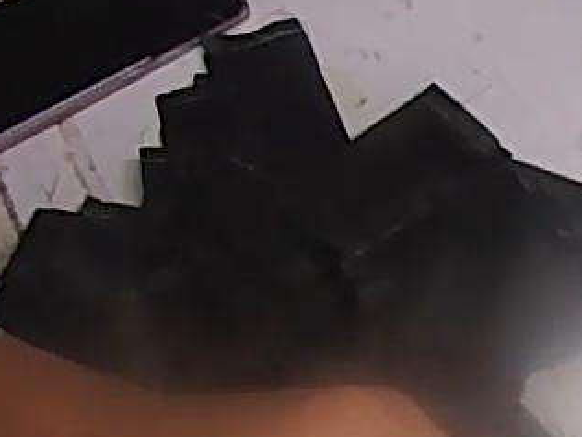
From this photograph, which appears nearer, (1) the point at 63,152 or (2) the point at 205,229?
(2) the point at 205,229

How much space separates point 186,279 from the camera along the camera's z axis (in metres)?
0.44

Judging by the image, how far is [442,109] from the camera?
0.51m

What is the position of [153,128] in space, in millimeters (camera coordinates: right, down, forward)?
(-67, -44, 515)

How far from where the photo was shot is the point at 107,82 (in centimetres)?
52.0

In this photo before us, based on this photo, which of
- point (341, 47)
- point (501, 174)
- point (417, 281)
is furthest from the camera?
point (341, 47)

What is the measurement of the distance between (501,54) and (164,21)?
0.17 meters

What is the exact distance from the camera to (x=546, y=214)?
48.3 cm

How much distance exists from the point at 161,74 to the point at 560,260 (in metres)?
0.21

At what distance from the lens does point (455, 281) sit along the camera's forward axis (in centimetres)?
44.9

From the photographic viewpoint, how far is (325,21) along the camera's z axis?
546 millimetres

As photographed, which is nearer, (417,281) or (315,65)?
(417,281)

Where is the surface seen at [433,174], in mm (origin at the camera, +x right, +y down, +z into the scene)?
(63, -20, 472)

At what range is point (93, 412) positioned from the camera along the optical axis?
254mm

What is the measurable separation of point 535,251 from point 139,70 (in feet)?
0.69

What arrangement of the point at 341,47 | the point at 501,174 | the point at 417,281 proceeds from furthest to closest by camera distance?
1. the point at 341,47
2. the point at 501,174
3. the point at 417,281

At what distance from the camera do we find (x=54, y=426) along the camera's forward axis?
0.841ft

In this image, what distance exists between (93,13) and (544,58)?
233 millimetres

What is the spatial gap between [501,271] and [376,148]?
3.30 inches

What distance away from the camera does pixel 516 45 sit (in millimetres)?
548

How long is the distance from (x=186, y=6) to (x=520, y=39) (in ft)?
0.57

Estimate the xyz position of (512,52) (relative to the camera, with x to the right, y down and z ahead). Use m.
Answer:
(0.114, -0.086, 0.546)

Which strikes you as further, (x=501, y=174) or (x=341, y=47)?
(x=341, y=47)
